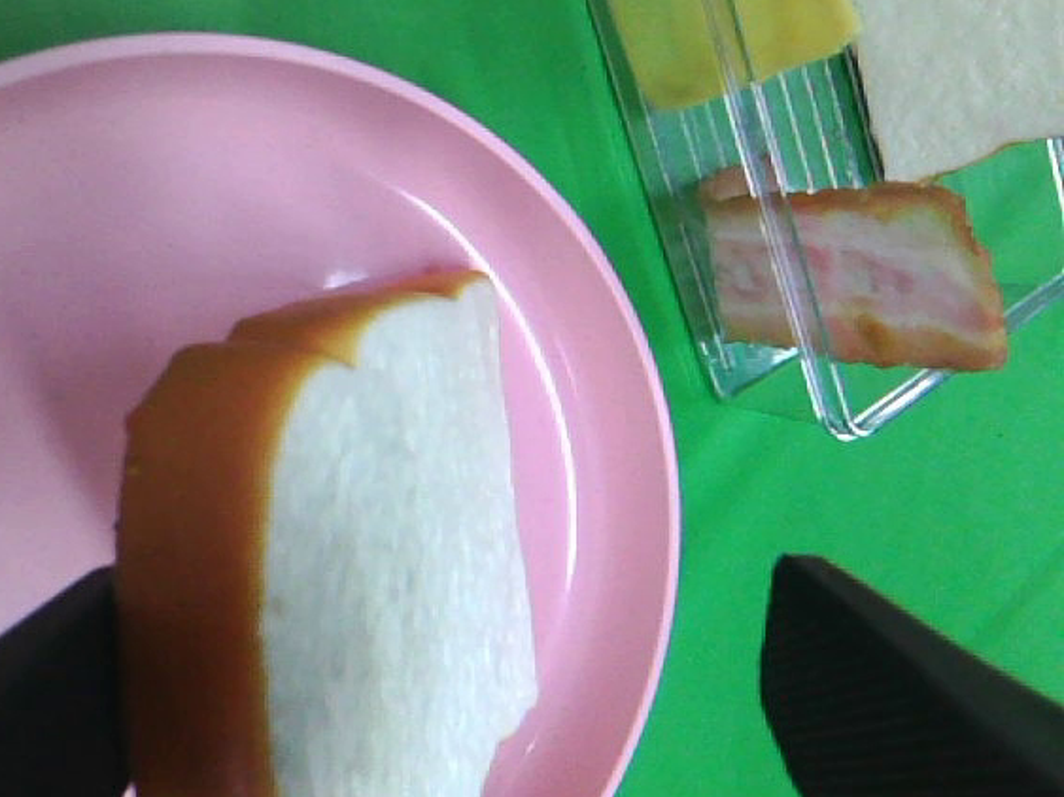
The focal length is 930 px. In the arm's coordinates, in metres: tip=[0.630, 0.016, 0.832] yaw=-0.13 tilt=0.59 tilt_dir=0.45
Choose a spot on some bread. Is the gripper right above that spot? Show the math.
Bread: pixel (961, 46)
Spot straight below the gripper: (228, 499)
Gap right in the image ~ 0.214 m
Gap up in the image ~ 0.125 m
Image right, in the arm's axes = (cos(yaw), sin(yaw)) = (cos(-0.13), sin(-0.13)) = (0.992, -0.130)
Image up, in the arm's axes = (-sin(yaw), cos(yaw)) = (0.130, 0.992)
Move = gap right * image right + gap up * image up = 0.214 * (0.992, -0.130) + 0.125 * (0.130, 0.992) = (0.229, 0.096) m
Goal = tip + move = (0.630, 0.016) + (0.229, 0.096) = (0.859, 0.112) m
Length of the move = sqrt(0.229**2 + 0.096**2) = 0.248 m
Lined up (within 0.02 m)? 0.248 >= 0.02, so no
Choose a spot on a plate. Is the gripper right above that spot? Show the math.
Plate: pixel (74, 210)
Spot straight below the gripper: (228, 499)
Gap right in the image ~ -0.032 m
Gap up in the image ~ 0.060 m
Image right, in the arm's axes = (cos(yaw), sin(yaw)) = (cos(-0.13), sin(-0.13)) = (0.992, -0.130)
Image up, in the arm's axes = (-sin(yaw), cos(yaw)) = (0.130, 0.992)
Move = gap right * image right + gap up * image up = -0.032 * (0.992, -0.130) + 0.060 * (0.130, 0.992) = (-0.024, 0.064) m
Goal = tip + move = (0.630, 0.016) + (-0.024, 0.064) = (0.606, 0.080) m
Length of the move = sqrt((-0.024)**2 + 0.064**2) = 0.068 m
Lined up (within 0.02 m)? 0.068 >= 0.02, so no
